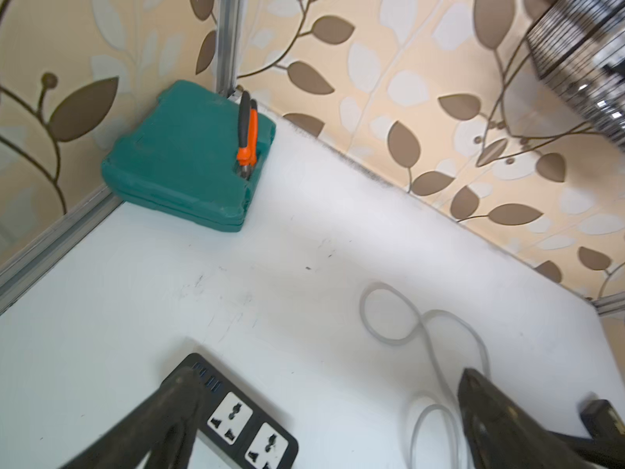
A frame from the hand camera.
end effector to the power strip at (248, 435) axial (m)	0.10
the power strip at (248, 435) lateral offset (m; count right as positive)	-0.09
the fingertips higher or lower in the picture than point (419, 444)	higher
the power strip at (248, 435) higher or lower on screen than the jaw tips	lower
